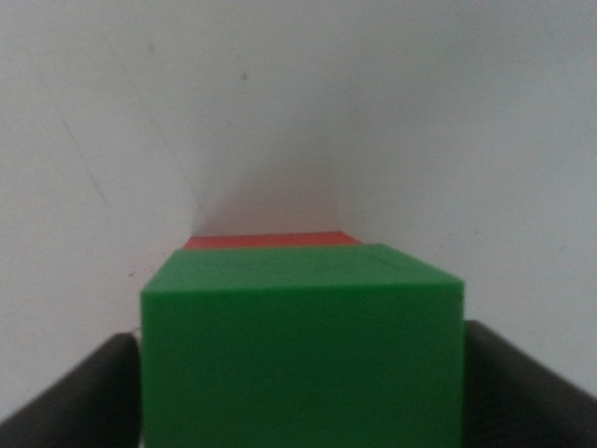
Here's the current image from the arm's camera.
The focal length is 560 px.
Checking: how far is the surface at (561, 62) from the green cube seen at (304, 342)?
14.5cm
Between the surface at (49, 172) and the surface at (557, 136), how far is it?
16.2cm
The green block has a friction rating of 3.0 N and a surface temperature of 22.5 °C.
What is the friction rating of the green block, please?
3.0 N
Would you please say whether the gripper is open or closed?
The gripper is open, with its dark fingers apart on either side of the block.
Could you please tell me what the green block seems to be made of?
Smooth plastic, or perhaps painted wood
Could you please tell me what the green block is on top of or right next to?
A red block
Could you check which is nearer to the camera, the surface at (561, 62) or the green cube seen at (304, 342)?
The green cube seen at (304, 342)
